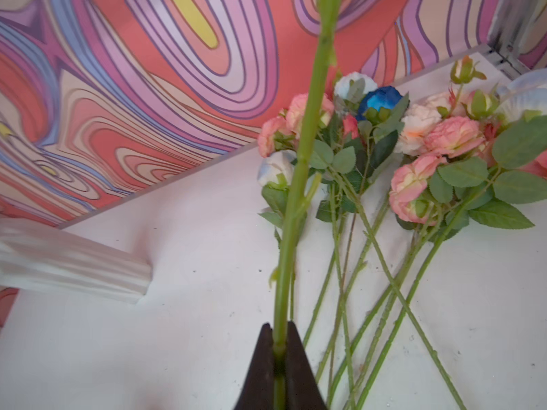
Operator: farther from camera: pixel <245, 117> or pixel <186, 66>? Return JSON.
Robot: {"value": "pixel <245, 117>"}
Operator: Depth reading at pixel <178, 235>? (Unit: inches) Return JSON.
Robot: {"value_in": 18.1}
Operator: In terms of depth, which comes first from the camera: pixel <75, 364> or pixel <506, 388>? Return JSON.
Robot: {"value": "pixel <506, 388>"}
Operator: how far away is pixel <343, 267> from the camera in this shot
(Unit: inches) Return JSON.
Robot: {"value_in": 12.2}
Operator: How far does pixel <499, 325> lie from the point of view of this shot? (Unit: inches) Return JSON.
Robot: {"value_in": 9.0}
